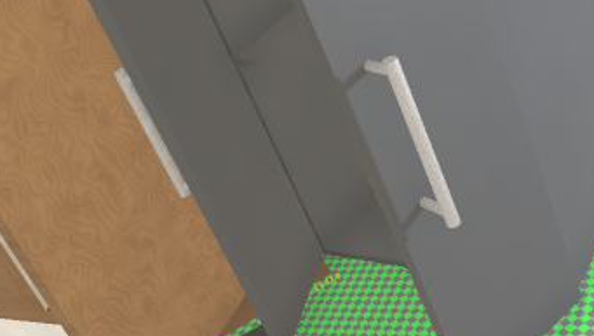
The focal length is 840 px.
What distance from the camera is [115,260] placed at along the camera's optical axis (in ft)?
2.782

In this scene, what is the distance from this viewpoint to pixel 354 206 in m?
1.050

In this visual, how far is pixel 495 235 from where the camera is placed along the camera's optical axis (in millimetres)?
722

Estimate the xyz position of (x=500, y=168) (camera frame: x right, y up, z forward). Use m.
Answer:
(0.170, 0.001, 0.707)

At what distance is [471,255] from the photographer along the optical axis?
2.335ft

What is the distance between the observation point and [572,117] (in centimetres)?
80.2

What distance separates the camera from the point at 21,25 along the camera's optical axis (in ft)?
2.485

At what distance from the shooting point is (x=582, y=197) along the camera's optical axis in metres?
0.824

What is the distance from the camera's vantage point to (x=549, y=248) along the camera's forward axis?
0.765 meters

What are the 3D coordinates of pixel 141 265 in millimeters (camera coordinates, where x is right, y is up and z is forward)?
(-159, -99, 877)

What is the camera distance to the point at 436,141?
0.660 m
